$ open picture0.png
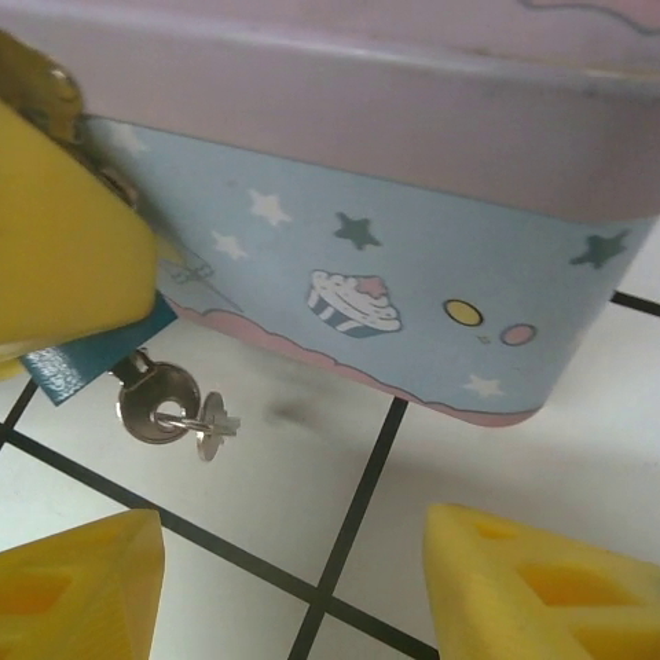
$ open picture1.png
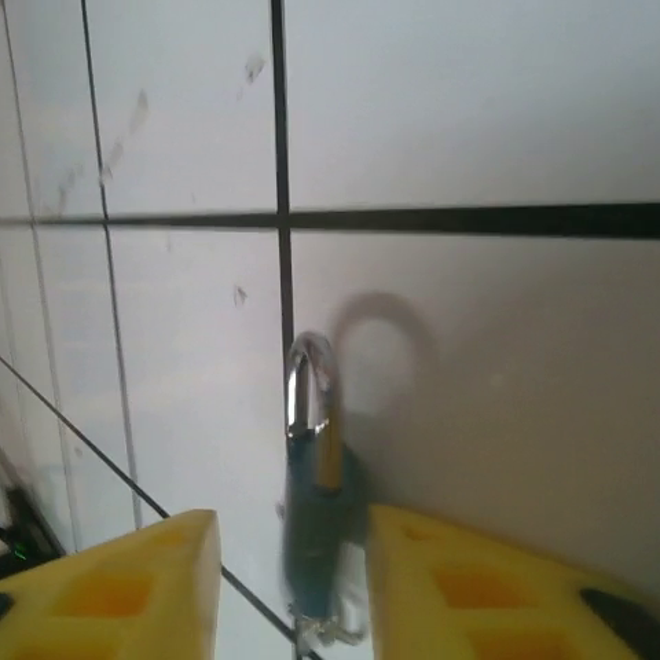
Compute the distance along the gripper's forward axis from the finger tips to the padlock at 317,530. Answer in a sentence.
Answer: The forward offset of the padlock at 317,530 from the gripper's fingertips along the tool axis is 1.0 centimetres.
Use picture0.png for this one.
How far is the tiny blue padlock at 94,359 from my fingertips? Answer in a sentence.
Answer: The gap between the jaw tips and the tiny blue padlock at 94,359 is about 4.4 centimetres.
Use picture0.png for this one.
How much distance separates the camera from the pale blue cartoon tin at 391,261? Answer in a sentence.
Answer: The picture puts the pale blue cartoon tin at 391,261 at a depth of 7.9 centimetres.
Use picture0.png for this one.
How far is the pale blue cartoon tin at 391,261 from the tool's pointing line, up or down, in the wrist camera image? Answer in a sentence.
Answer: Viewed through the wrist-mounted camera, the pale blue cartoon tin at 391,261 is displaced vertically from the gripper's boresight by 4.7 centimetres up.
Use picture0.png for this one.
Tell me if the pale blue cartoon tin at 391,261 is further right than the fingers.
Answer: Yes.
